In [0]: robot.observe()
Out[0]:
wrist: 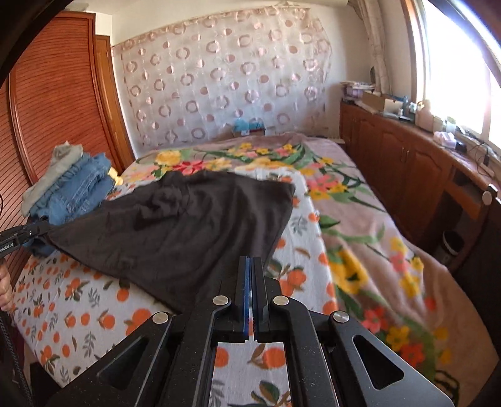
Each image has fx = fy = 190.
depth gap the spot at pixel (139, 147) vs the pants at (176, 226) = 1749 mm
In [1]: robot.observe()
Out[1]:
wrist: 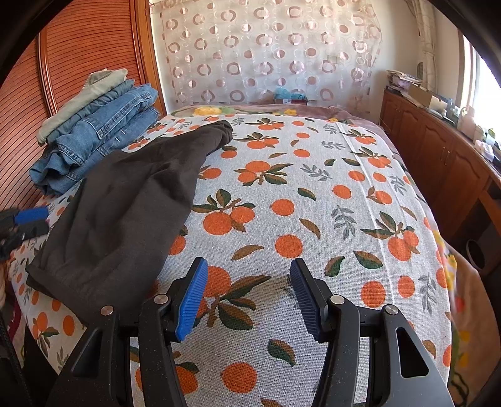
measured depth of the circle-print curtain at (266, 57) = 1429 mm
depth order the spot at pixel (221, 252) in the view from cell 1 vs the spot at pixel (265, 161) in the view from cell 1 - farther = The spot at pixel (265, 161) in the view from cell 1
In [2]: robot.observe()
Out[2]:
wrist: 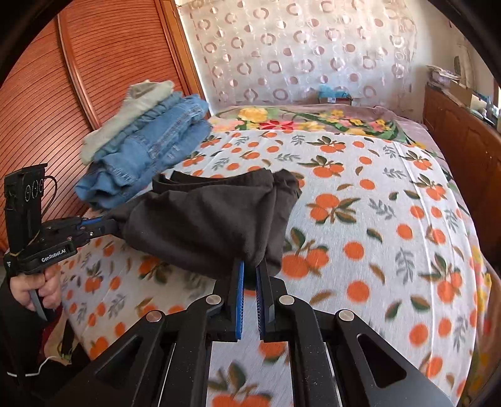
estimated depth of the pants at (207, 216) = 150 mm
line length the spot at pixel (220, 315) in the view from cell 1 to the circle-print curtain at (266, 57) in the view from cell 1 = 2069 mm
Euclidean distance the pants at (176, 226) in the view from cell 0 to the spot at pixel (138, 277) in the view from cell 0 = 89 mm
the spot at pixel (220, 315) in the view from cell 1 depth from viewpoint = 110 mm
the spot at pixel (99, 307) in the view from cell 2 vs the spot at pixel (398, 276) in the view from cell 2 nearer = The spot at pixel (398, 276) in the view from cell 2
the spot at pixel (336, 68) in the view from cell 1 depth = 1349 mm
